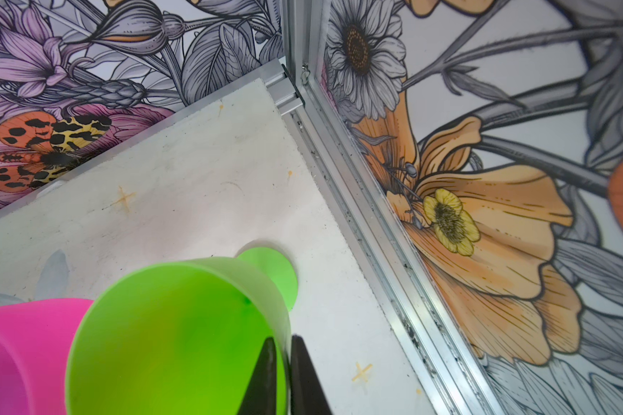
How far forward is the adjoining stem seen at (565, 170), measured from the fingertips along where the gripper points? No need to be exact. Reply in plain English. Counting only the direction the gripper points, the adjoining stem seen at (565, 170) is ahead of the jaw tips by 5 cm.
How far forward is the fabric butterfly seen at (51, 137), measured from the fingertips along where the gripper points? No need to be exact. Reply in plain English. Counting only the direction the gripper points, the fabric butterfly seen at (51, 137) is ahead of the jaw tips by 20 cm.
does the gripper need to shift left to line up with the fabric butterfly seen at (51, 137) Yes.
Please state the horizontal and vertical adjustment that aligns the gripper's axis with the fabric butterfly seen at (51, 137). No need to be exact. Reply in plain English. To line the gripper up with the fabric butterfly seen at (51, 137) in its own frame, it should move 25 cm to the left and 4 cm up.
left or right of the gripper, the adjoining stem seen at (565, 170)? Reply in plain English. With respect to the fingers, the adjoining stem seen at (565, 170) is located on the right.
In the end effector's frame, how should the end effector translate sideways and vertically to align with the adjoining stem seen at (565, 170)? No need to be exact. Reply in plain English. The sideways and vertical offset from the gripper's axis to the adjoining stem seen at (565, 170) is 14 cm to the right and 5 cm up.
